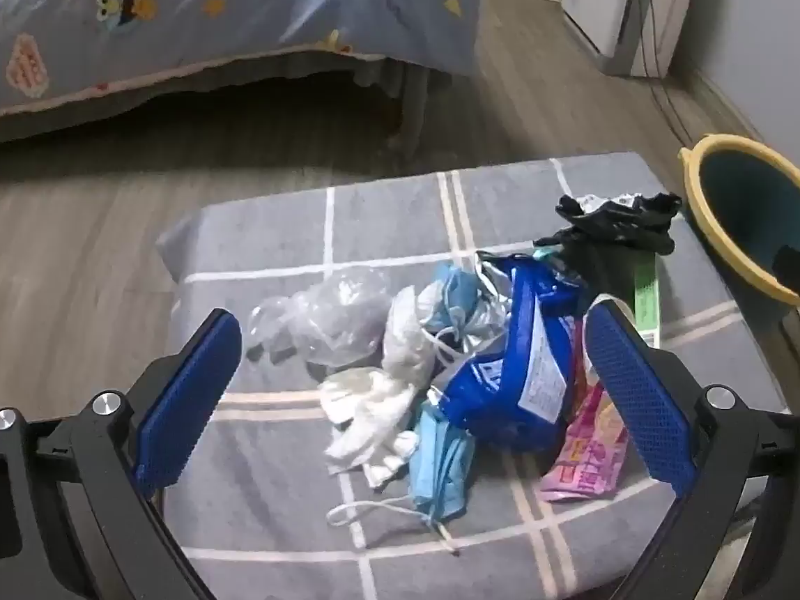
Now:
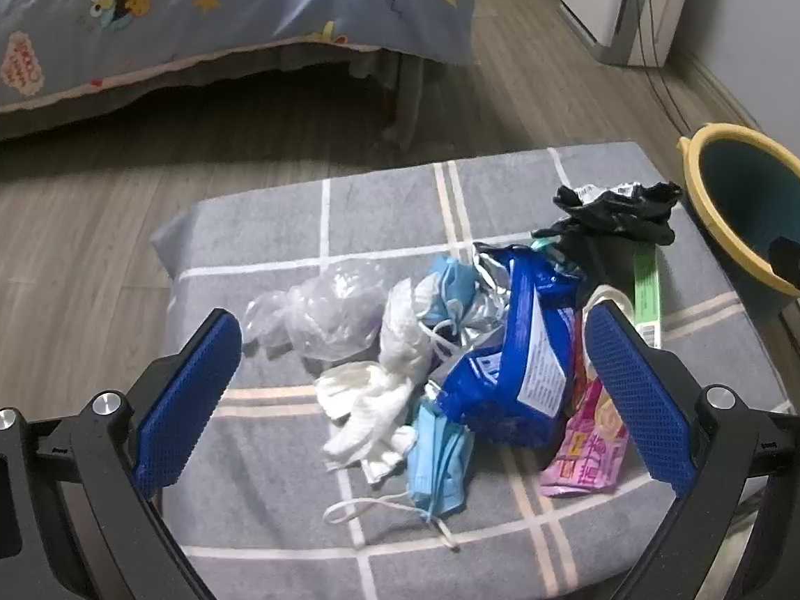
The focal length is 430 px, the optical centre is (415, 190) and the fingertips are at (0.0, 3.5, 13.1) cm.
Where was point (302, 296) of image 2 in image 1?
[307, 302]
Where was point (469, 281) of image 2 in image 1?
[472, 289]
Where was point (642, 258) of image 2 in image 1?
[643, 267]
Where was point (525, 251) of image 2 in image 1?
[526, 260]
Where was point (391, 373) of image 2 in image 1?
[394, 378]
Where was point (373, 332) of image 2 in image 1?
[377, 338]
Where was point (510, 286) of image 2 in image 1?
[512, 294]
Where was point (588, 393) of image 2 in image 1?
[588, 399]
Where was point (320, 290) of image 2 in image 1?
[324, 296]
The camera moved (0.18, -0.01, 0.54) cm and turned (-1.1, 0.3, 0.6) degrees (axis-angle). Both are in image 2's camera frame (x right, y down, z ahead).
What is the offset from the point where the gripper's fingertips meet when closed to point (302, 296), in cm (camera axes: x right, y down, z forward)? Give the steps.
In image 1: (307, 302)
Lens distortion: small
Without the rotation = (307, 302) rotated by (1.1, -0.3, -0.6) degrees = (306, 294)
Shift in x = 306 - 302 = 4 px, too small to triangulate
Depth ≈ 30.3 cm
Right of the camera ≈ -8.3 cm
Down from the camera ≈ 7.8 cm
Offset = (right, down, depth) - fingertips = (-8.3, 7.8, 30.3) - (0.0, 3.5, 13.1) = (-8.3, 4.3, 17.2) cm
If I closed now, would that point be between the fingertips? no
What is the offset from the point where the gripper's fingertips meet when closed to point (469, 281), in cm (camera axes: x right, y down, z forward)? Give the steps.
In image 1: (472, 289)
Lens distortion: small
Without the rotation = (472, 289) rotated by (1.1, -0.3, -0.6) degrees = (470, 280)
Shift in x = 470 - 469 = 1 px, too small to triangulate
Depth ≈ 32.1 cm
Right of the camera ≈ 4.2 cm
Down from the camera ≈ 7.0 cm
Offset = (right, down, depth) - fingertips = (4.2, 7.0, 32.1) - (0.0, 3.5, 13.1) = (4.2, 3.5, 19.0) cm
If I closed now, would that point be between the fingertips? no
